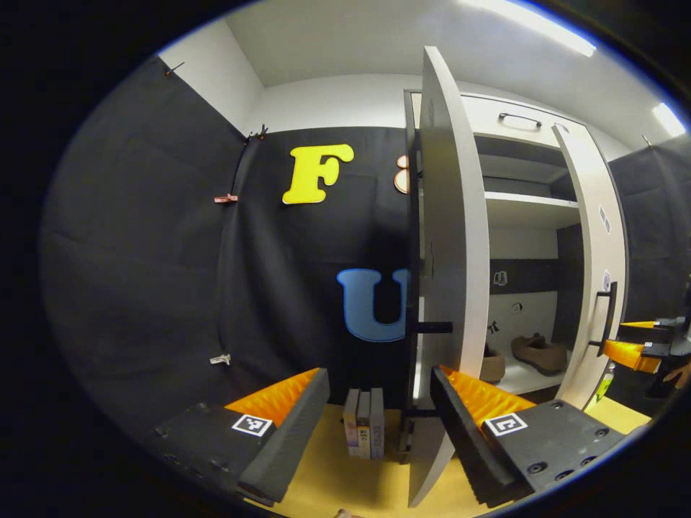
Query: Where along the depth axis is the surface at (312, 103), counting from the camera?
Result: About 106.7cm.
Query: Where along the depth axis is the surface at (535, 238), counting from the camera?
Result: About 53.0cm.
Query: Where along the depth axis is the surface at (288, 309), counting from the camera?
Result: About 87.7cm.
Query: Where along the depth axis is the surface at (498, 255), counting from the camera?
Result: About 56.8cm.
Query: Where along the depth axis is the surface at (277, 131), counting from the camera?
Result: About 104.9cm.
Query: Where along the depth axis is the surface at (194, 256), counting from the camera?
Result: About 67.5cm.
